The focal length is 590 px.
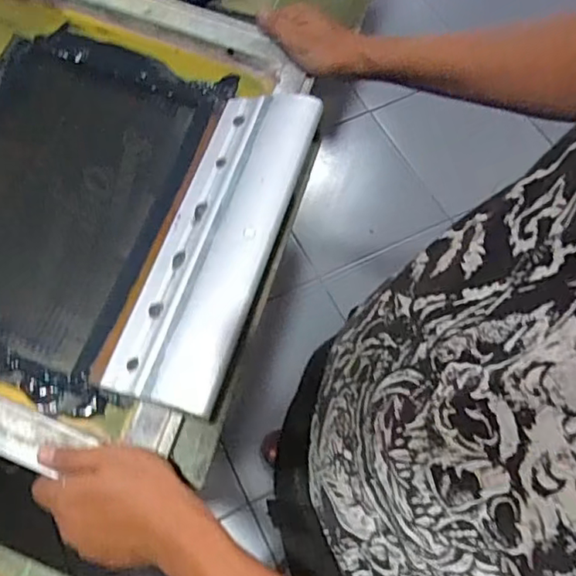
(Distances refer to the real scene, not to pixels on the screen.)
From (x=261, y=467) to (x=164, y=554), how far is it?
982 mm

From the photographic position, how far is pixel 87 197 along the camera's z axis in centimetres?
53.1

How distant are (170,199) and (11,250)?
0.498 feet

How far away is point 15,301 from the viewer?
49.1 centimetres

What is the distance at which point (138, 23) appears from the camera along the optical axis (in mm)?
585

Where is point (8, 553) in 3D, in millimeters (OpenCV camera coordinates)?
(-208, 197, 428)

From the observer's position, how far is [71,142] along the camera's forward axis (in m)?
0.544

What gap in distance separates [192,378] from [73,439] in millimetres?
104

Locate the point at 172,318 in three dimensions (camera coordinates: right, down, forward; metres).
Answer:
(-0.093, 0.024, 0.464)

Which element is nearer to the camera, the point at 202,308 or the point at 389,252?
the point at 202,308

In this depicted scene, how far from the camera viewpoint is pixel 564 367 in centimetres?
23.0

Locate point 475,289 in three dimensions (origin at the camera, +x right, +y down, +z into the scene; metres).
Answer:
(0.092, 0.000, 0.313)

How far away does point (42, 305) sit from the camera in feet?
1.623

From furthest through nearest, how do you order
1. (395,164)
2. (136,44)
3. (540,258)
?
(395,164), (136,44), (540,258)

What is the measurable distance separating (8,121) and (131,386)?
0.299 m

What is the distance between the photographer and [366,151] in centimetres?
178.9

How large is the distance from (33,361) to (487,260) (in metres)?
0.357

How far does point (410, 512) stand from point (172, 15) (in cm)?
52.0

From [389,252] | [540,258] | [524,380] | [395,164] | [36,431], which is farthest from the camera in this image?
[395,164]

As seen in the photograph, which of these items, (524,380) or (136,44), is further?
(136,44)

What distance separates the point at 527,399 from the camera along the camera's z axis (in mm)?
247

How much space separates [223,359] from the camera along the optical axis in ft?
1.465
